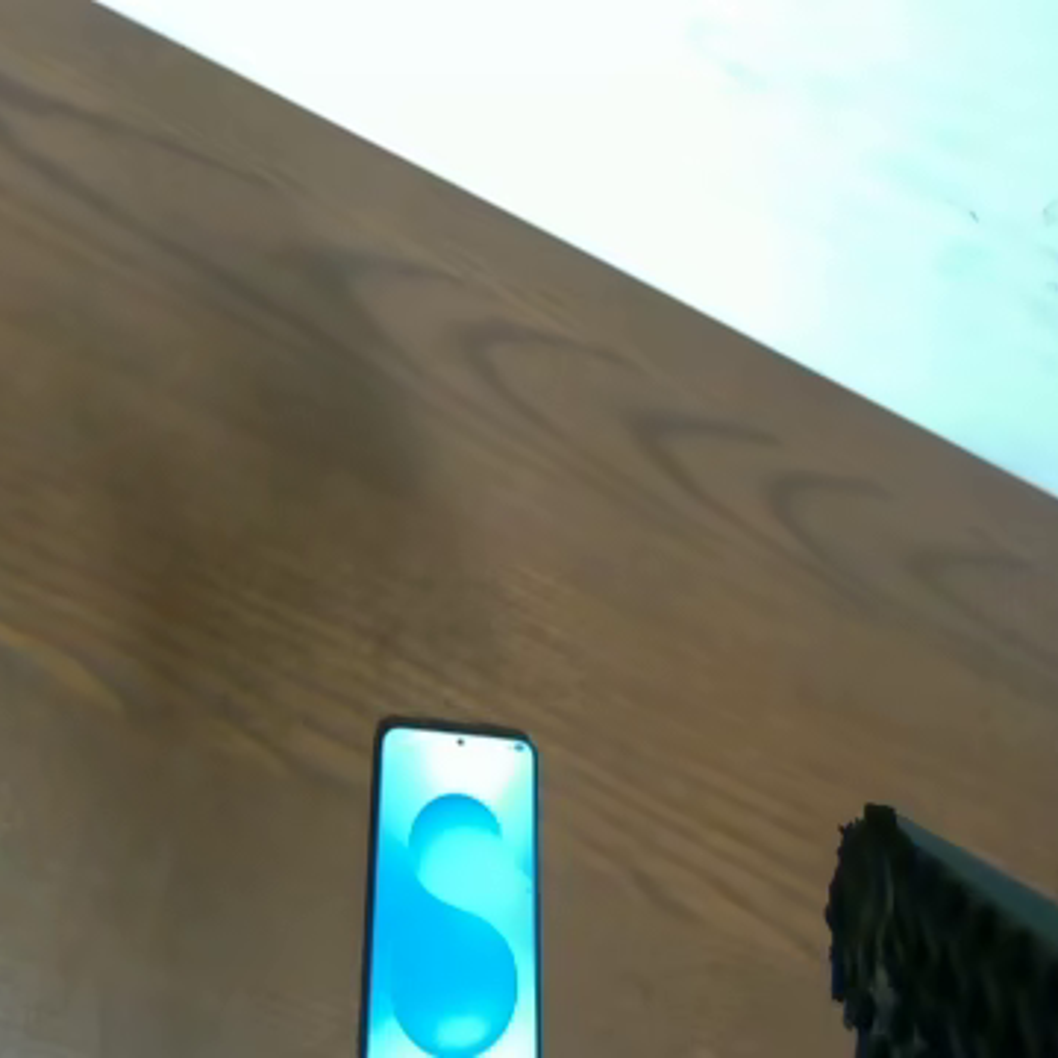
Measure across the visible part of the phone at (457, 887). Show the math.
Real span: about 7.4 cm
Edges: (368, 887), (536, 887)
Span in the image = 536 - 368 = 168 px
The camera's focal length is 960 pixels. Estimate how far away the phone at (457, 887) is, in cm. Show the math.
Depth = focal length * real span / span in the image = 960 * 7.4 / 168 = 42.3 cm
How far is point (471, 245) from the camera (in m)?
0.548
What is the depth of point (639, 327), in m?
0.570
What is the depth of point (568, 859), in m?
0.430
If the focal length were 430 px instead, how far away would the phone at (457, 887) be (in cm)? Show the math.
Depth = focal length * real span / span in the image = 430 * 7.4 / 168 = 18.9 cm
